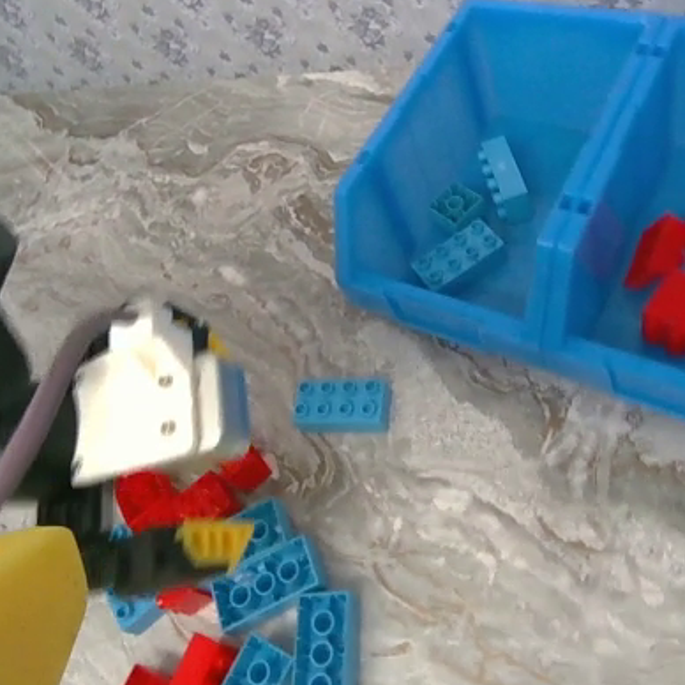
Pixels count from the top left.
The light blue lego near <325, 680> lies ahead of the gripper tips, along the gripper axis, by 18 cm.
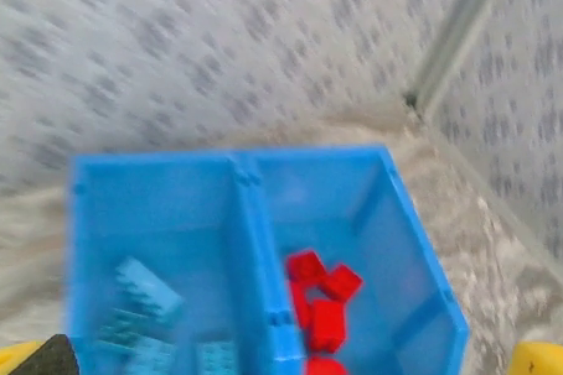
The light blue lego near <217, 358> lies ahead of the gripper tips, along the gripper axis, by 25 cm.
